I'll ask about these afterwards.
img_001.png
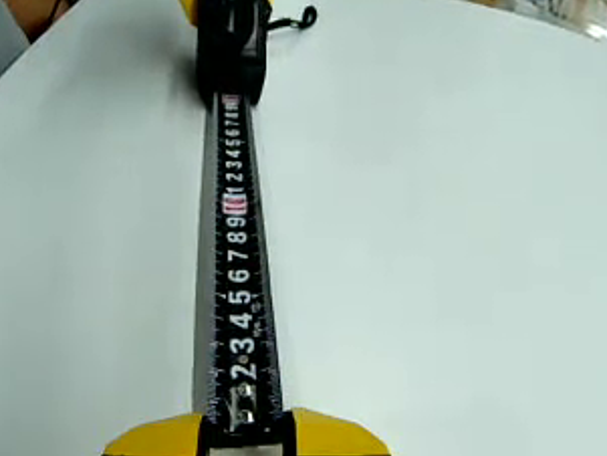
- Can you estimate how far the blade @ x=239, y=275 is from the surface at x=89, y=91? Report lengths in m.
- Approximately 0.202 meters.
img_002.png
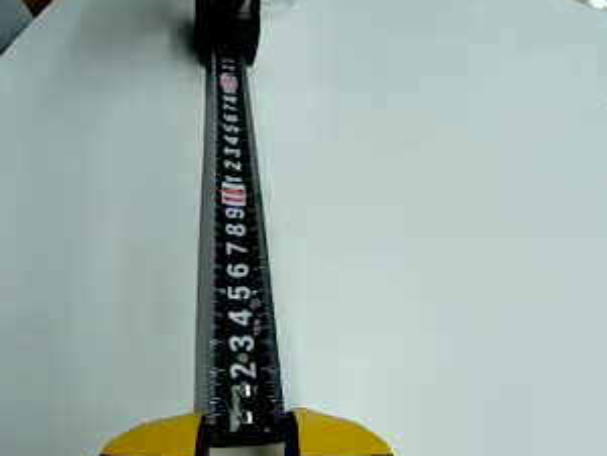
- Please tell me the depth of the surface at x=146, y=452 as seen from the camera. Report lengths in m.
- I'd estimate 0.080 meters.
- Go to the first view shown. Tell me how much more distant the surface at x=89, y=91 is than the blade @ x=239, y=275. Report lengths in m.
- Looks like 0.108 meters.
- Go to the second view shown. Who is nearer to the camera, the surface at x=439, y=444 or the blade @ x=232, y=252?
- The surface at x=439, y=444 is nearer the lens.
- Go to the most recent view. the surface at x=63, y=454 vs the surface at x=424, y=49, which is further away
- The surface at x=424, y=49 is further.
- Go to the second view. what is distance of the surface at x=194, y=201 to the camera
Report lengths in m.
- Close to 0.190 meters.
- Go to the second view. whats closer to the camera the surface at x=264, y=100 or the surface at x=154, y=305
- The surface at x=154, y=305, I think.
